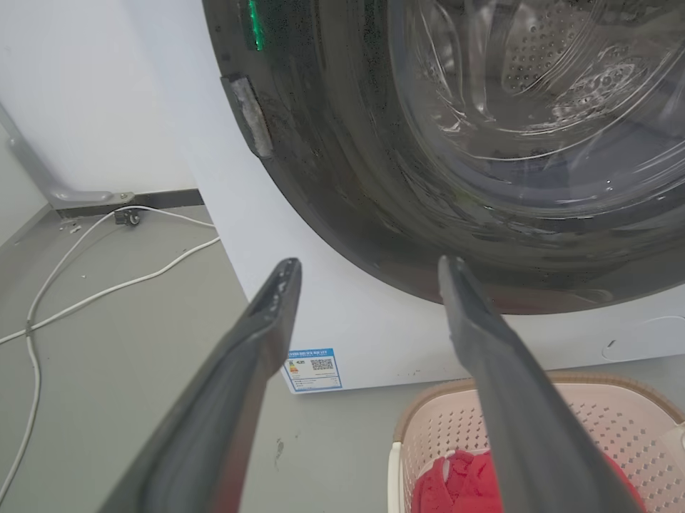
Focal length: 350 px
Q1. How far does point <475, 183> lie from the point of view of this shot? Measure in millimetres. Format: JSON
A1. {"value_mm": 292}

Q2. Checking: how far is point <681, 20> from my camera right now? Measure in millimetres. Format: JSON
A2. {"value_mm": 231}

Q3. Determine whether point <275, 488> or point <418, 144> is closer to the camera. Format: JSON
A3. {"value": "point <418, 144>"}

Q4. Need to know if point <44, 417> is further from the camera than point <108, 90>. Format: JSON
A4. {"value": false}

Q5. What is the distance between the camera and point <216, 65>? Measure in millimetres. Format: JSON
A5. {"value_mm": 227}

